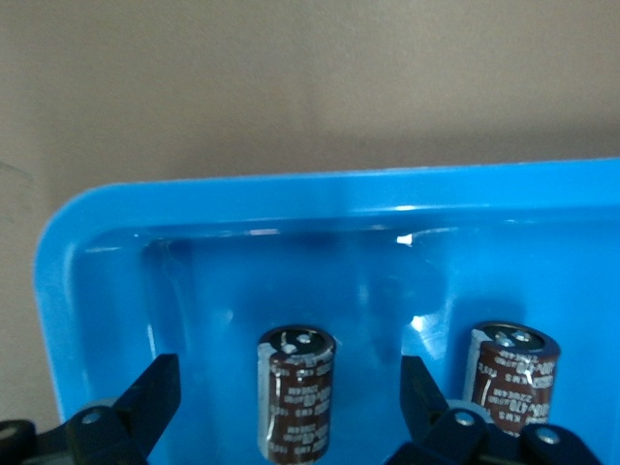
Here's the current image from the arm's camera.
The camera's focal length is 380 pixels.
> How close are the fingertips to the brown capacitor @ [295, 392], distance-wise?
1.2 in.
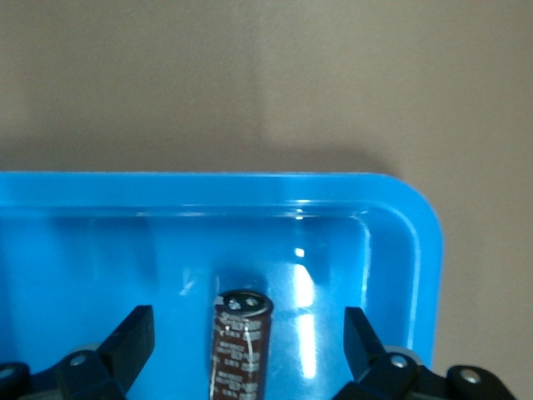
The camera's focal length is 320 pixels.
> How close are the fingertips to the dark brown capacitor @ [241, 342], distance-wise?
0.6 in.
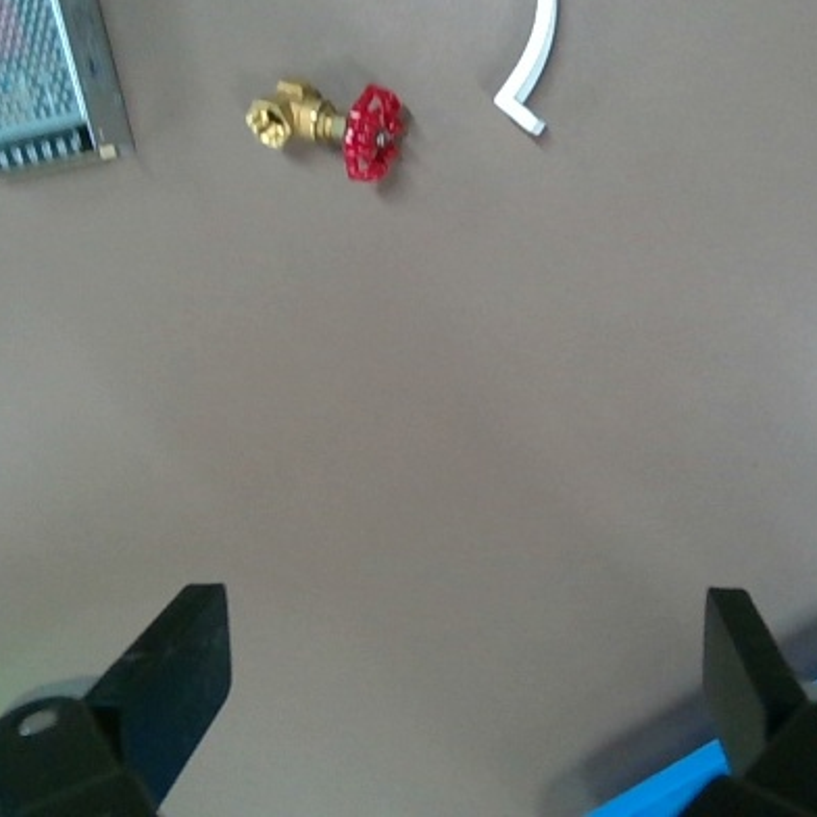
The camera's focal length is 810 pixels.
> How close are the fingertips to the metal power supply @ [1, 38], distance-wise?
17.1 in.
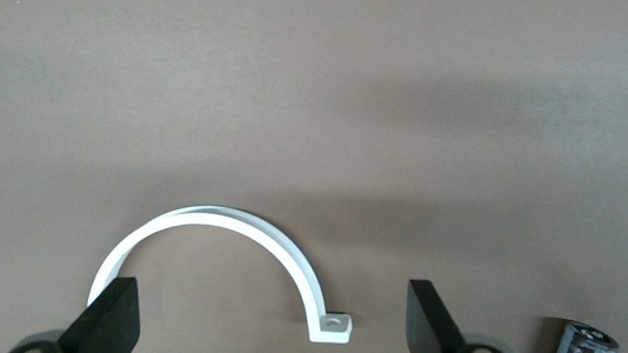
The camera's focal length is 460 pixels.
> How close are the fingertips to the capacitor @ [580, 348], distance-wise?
9.3 in.
